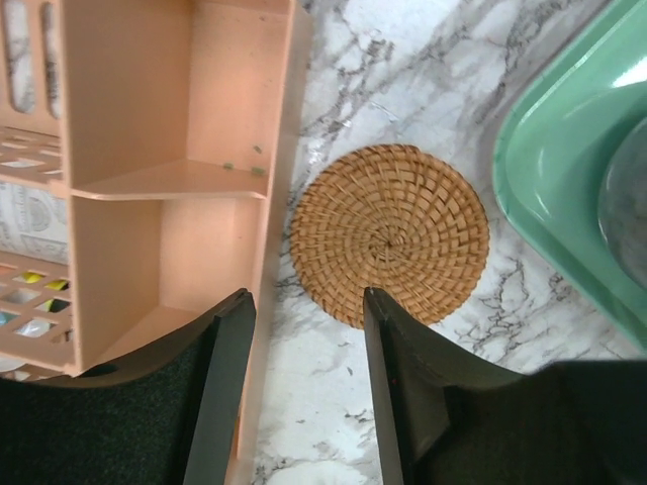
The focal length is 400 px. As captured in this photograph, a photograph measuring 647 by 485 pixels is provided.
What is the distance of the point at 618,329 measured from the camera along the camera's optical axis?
218 millimetres

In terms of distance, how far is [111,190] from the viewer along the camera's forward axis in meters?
0.148

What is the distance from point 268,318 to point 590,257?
0.591 feet

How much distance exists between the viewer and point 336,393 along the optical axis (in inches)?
10.21

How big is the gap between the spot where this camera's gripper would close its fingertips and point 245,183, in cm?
7.3

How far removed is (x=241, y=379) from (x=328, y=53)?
0.157 metres

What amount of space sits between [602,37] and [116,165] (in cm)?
21.6

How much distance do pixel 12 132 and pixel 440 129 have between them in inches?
9.09

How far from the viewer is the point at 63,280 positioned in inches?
9.30

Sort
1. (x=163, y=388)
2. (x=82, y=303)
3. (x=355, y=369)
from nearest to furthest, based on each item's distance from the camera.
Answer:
(x=163, y=388)
(x=82, y=303)
(x=355, y=369)

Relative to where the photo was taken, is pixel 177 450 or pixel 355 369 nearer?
pixel 177 450

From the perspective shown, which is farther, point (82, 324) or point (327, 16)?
point (327, 16)

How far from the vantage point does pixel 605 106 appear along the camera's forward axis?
0.181 m

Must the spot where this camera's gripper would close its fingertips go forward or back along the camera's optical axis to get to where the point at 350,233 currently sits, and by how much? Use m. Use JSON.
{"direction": "forward", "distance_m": 0.068}

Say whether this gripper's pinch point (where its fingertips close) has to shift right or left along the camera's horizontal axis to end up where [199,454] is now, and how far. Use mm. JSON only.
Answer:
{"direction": "left", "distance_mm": 21}

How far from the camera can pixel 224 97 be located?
0.679 feet

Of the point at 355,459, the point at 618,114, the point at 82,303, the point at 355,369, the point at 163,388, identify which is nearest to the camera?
the point at 163,388

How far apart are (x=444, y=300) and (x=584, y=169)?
0.096m

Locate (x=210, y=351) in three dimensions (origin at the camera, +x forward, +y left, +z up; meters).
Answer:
(0.093, 0.027, -0.024)

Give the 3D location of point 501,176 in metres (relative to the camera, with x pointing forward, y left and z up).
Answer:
(0.190, -0.084, 0.034)

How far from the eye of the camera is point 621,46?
0.173 metres

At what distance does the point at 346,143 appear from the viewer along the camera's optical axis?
0.681ft

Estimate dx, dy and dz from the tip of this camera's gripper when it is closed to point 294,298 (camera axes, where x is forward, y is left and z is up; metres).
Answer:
(0.092, 0.013, -0.012)

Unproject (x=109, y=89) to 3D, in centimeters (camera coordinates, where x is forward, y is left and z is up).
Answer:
(15.4, 8.5, 6.2)

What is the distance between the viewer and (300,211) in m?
0.218

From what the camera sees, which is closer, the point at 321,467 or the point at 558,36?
the point at 558,36

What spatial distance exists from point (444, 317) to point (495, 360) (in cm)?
4.4
